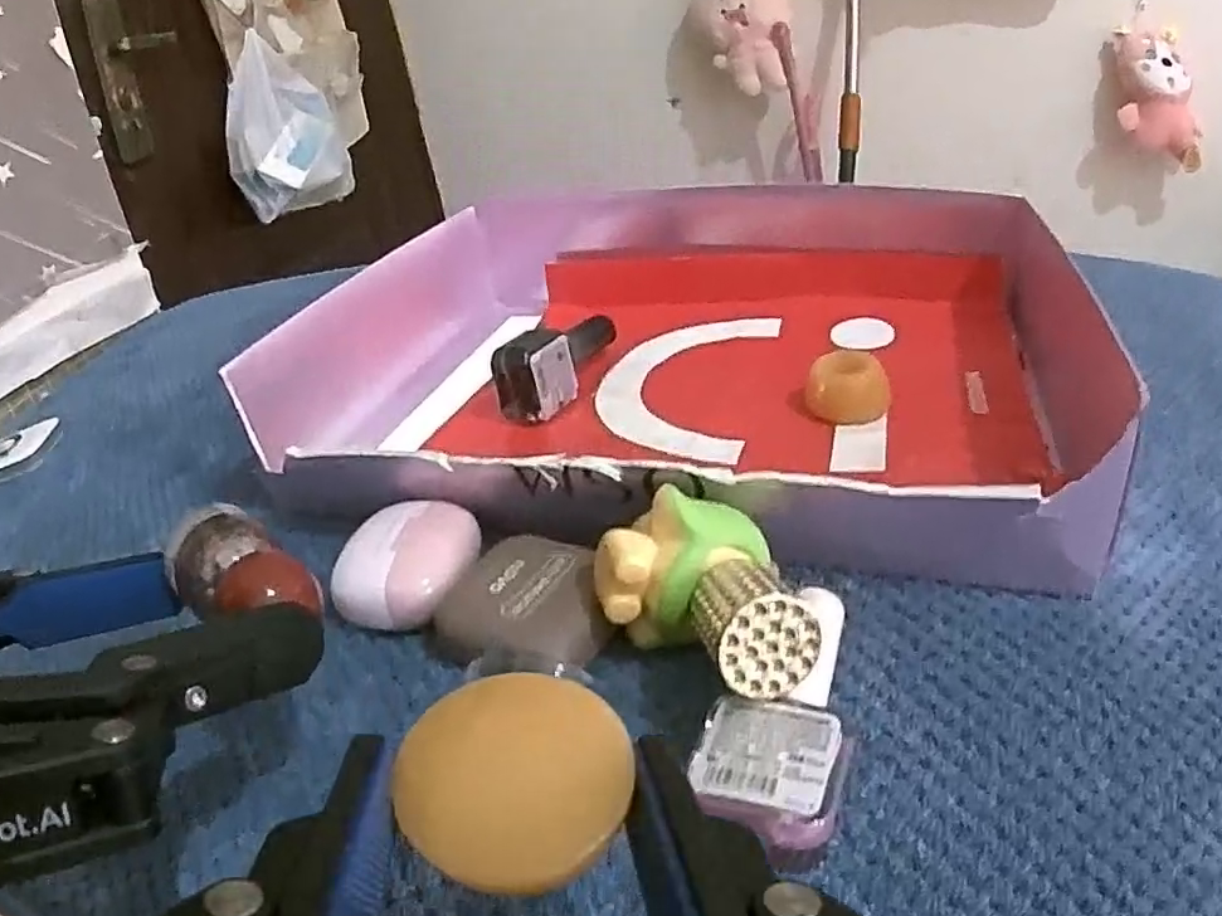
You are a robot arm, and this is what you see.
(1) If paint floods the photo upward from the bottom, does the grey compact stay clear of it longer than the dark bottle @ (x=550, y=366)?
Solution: no
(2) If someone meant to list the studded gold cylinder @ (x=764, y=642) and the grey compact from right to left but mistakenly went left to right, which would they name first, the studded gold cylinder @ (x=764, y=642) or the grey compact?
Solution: the grey compact
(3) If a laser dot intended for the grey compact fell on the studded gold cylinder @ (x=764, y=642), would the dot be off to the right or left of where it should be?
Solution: right
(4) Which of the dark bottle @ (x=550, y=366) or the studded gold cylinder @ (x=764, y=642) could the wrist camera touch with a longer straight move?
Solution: the dark bottle
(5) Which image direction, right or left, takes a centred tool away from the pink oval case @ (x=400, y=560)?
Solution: right
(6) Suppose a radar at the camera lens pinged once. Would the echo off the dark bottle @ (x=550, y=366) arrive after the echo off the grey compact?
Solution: yes
